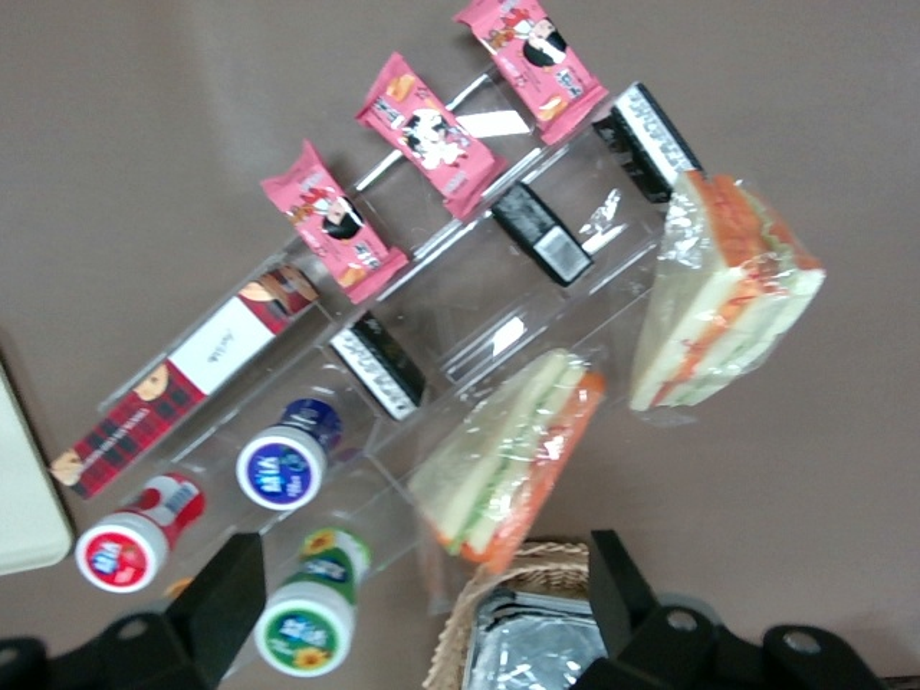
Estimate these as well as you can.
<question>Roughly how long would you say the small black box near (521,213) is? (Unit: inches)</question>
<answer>2.8 in</answer>
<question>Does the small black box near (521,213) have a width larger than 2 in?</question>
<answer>no</answer>
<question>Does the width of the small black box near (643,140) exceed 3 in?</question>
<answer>no</answer>
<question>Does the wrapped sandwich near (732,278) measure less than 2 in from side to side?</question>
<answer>no</answer>
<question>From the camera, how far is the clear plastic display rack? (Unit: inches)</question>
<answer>19.9 in</answer>
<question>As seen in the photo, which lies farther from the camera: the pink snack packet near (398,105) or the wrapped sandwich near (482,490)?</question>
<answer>the pink snack packet</answer>
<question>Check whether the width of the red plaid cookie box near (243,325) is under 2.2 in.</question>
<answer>yes</answer>
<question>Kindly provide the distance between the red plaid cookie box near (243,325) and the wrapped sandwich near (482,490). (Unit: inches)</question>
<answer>8.8 in</answer>
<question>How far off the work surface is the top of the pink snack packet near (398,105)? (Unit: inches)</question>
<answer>2.6 in</answer>
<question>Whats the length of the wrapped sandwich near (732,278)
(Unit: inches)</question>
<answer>4.5 in</answer>
